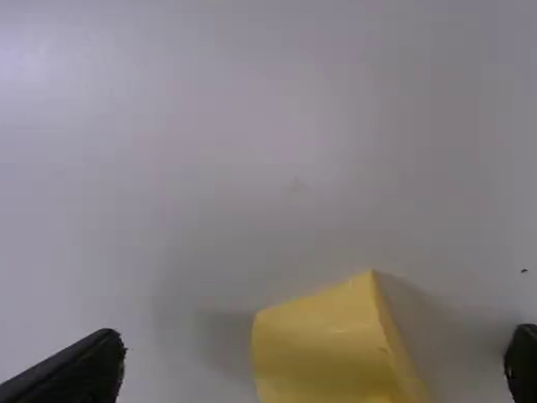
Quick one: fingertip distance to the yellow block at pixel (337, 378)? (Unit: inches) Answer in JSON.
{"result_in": 0.4}
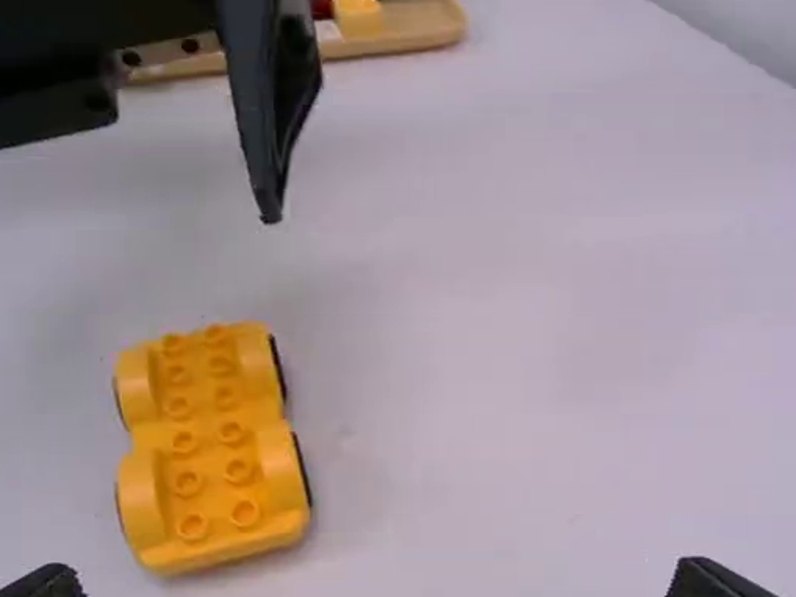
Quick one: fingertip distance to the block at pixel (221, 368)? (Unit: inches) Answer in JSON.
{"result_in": 5.7}
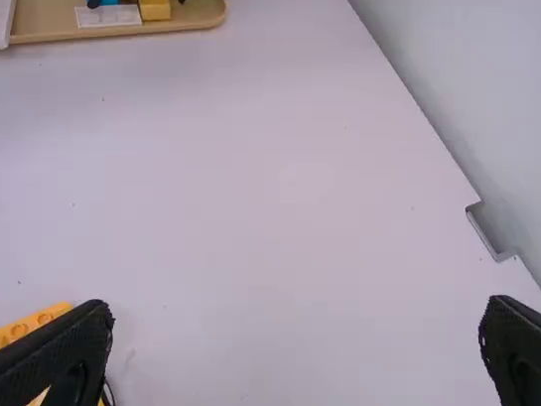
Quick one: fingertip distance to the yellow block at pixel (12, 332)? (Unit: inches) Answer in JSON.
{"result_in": 10.3}
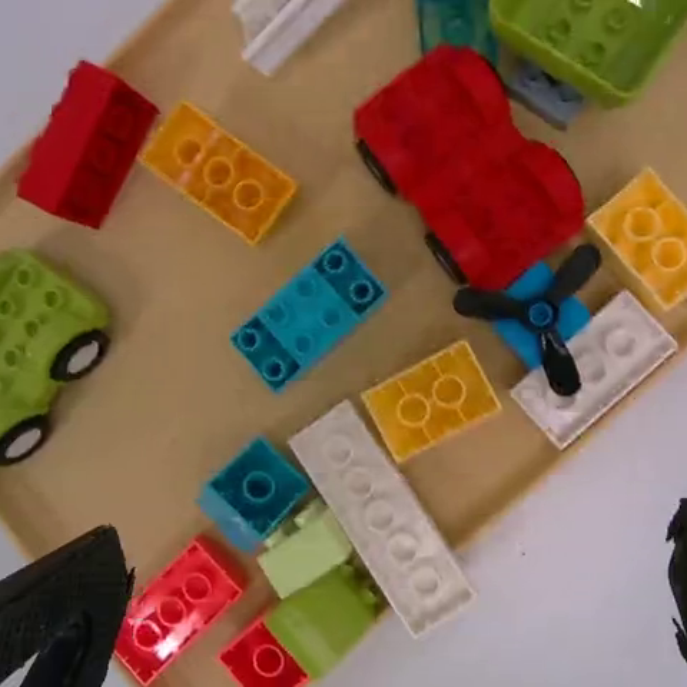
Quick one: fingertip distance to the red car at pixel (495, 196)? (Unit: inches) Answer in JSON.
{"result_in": 6.4}
